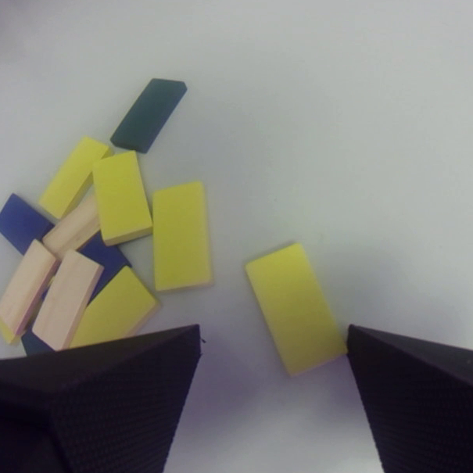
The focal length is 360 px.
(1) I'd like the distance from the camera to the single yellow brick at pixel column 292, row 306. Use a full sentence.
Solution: Measured from the camera, the single yellow brick at pixel column 292, row 306 is 4.6 inches away.
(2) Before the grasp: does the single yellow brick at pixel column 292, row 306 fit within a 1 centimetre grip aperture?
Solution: No.
